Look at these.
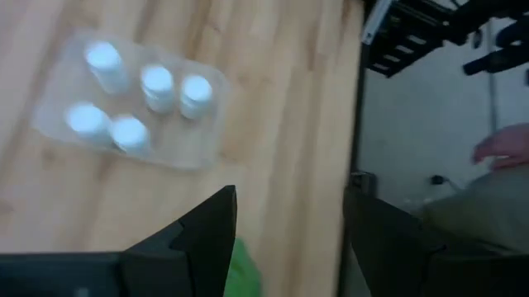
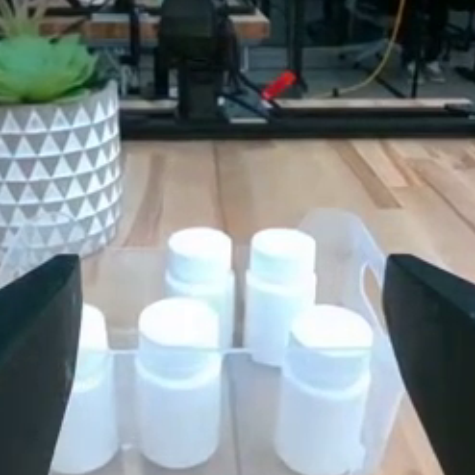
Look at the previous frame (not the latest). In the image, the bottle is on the left.
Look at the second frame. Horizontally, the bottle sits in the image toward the right.
